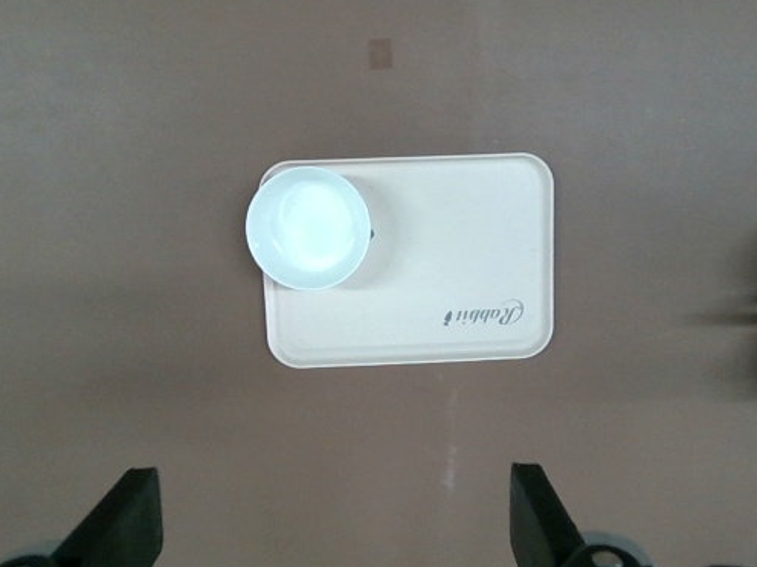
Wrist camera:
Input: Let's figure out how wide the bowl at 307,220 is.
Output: 119 millimeters
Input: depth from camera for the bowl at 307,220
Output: 604 millimeters
